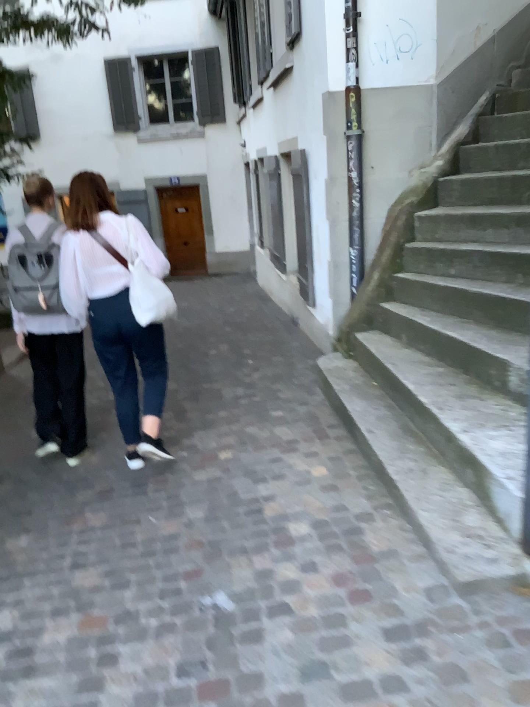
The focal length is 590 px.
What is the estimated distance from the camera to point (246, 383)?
4.93 m

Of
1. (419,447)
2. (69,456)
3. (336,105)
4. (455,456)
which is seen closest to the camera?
(455,456)

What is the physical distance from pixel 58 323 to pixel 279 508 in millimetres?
1645

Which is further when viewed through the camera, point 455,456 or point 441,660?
point 455,456

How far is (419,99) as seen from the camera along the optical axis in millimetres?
4461

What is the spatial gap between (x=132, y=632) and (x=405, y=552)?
109cm

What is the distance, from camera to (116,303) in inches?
125

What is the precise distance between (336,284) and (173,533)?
8.54 feet

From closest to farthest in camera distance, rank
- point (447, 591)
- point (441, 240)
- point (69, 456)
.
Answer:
point (447, 591), point (69, 456), point (441, 240)

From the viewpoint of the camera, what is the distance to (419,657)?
183 cm

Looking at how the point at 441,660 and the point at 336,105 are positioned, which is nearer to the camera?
the point at 441,660

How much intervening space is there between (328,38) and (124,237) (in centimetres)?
243

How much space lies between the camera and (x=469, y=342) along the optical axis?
132 inches

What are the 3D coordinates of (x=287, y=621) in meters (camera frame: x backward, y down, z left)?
(-2.06, 0.96, -0.08)

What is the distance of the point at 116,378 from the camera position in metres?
3.34

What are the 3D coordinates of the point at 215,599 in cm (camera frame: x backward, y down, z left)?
(-223, 96, 18)

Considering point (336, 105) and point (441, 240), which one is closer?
point (441, 240)

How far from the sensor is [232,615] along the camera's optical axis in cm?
213

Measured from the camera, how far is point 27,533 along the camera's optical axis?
9.63 feet

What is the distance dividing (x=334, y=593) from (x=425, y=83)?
12.4 feet

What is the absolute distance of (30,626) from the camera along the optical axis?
2.23 m

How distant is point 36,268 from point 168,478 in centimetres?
140

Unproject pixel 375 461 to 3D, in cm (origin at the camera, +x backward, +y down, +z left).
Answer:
(-300, 58, -57)
